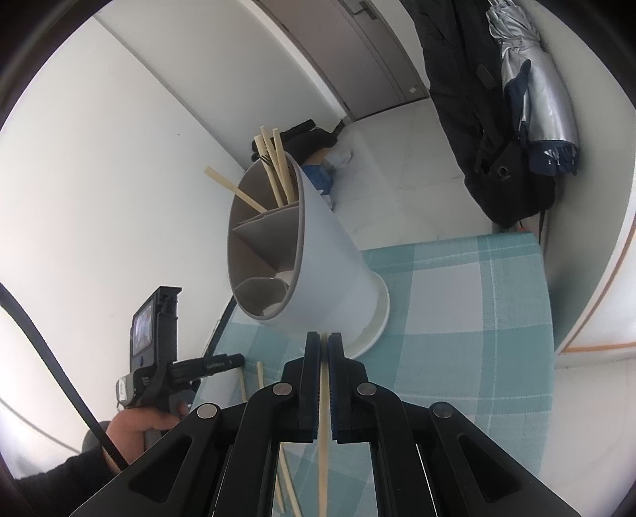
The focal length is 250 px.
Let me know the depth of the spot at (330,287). 17.2 centimetres
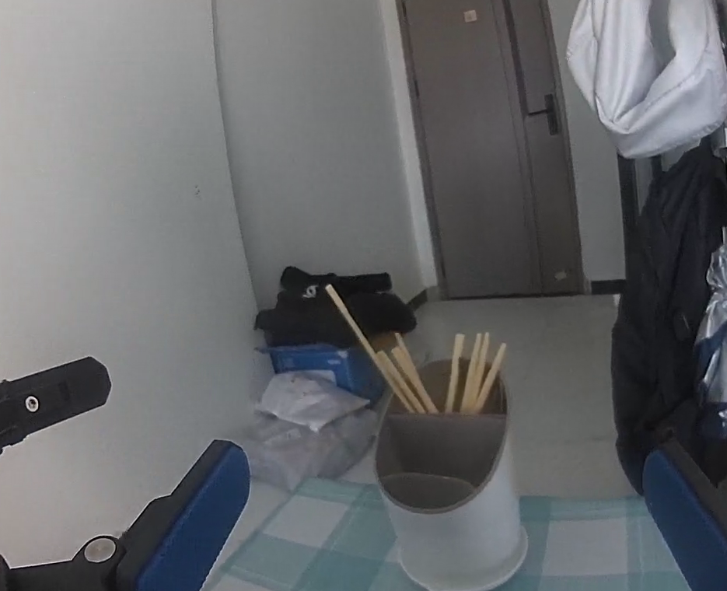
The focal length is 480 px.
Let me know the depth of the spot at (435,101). 248.2 centimetres
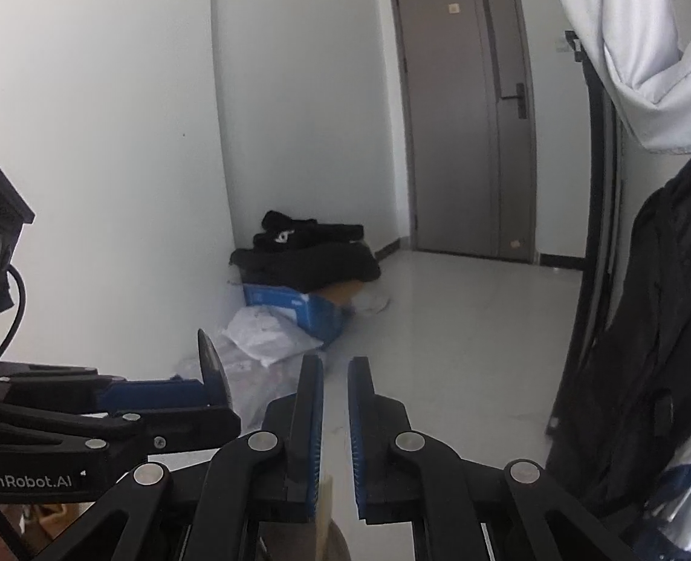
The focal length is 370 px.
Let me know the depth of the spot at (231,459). 7.1 centimetres
